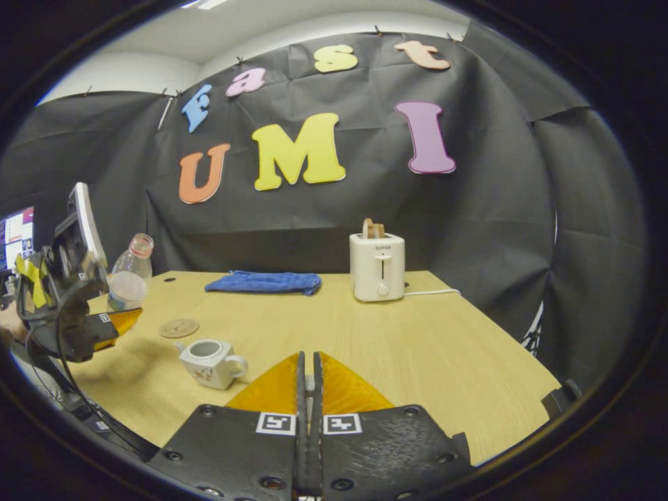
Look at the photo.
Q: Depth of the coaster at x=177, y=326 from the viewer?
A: 0.368 m.
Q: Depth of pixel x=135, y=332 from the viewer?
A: 0.315 m.
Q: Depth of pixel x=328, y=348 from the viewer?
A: 0.338 m.
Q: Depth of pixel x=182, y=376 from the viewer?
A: 0.220 m.
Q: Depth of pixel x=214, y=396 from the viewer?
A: 0.195 m.
